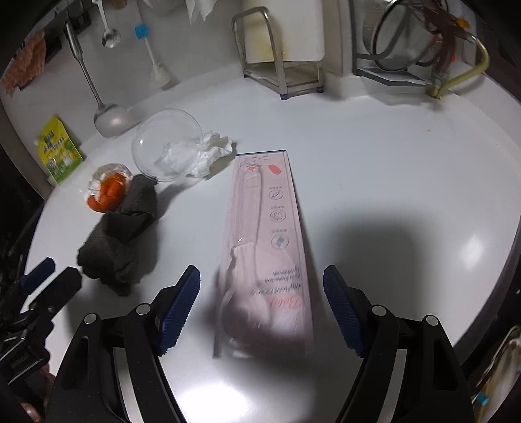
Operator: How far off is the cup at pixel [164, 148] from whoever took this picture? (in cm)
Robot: 16.1
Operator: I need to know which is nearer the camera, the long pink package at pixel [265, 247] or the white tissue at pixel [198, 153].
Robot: long pink package
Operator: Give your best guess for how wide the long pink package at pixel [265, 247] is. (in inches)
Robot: 2.4
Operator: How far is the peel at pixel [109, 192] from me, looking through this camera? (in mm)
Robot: 153
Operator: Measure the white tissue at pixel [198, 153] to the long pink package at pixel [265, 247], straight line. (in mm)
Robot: 120
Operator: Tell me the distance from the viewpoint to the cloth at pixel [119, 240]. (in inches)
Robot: 5.2
